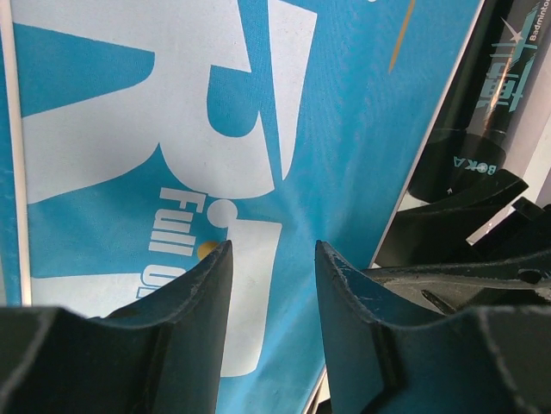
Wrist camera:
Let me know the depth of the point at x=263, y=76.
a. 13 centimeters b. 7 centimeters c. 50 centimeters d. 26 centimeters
a
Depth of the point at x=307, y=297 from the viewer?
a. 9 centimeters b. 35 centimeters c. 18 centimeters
c
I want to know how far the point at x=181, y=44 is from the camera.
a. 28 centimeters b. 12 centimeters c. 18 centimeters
b
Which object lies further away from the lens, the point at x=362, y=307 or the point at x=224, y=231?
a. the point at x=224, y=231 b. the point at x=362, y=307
a
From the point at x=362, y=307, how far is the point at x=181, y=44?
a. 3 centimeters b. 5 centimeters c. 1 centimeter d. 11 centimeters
d
